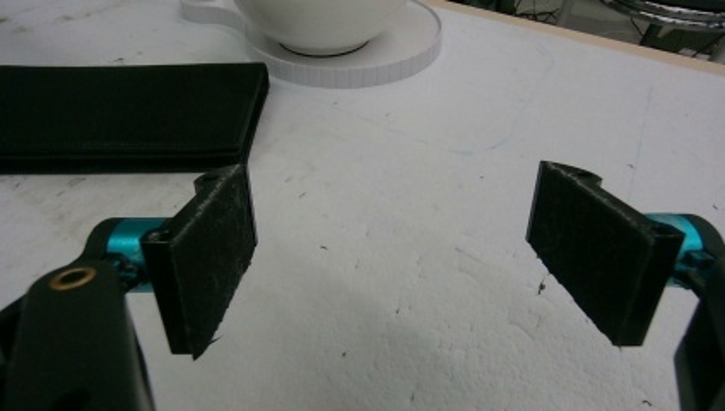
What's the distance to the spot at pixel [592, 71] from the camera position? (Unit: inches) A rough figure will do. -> 11 in
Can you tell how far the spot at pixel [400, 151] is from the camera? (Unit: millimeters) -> 222 mm
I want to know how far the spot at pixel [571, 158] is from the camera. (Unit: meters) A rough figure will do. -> 0.22 m
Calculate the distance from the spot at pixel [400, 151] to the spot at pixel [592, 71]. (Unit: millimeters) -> 184 mm
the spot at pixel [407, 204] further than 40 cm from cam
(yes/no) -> no
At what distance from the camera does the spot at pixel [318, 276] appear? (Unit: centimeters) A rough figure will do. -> 16 cm
